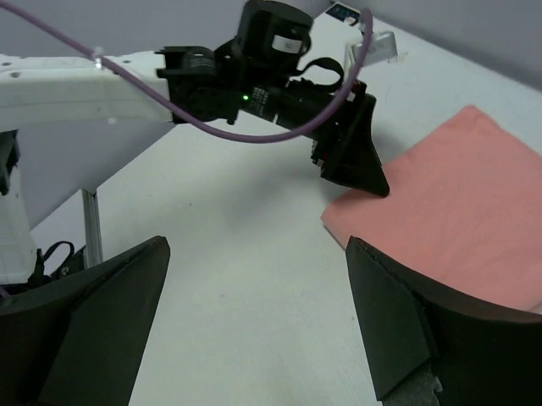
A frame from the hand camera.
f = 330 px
Does the spot at pixel (347,301) fall at a range of less than 30 cm from the camera? Return a boolean. false
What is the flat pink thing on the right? a piece of cloth
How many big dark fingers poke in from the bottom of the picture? There are two.
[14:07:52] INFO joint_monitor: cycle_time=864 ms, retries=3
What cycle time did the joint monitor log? 864 ms
Which is farther away in this picture, the spot at pixel (285,108) or the spot at pixel (419,105)? the spot at pixel (419,105)
depth check: the pink shirt at (457,211) vs the spot at pixel (279,310), which is farther the spot at pixel (279,310)
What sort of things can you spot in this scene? I can see a robot arm with a black gripper, a purple cable, a pink cloth and a white table.
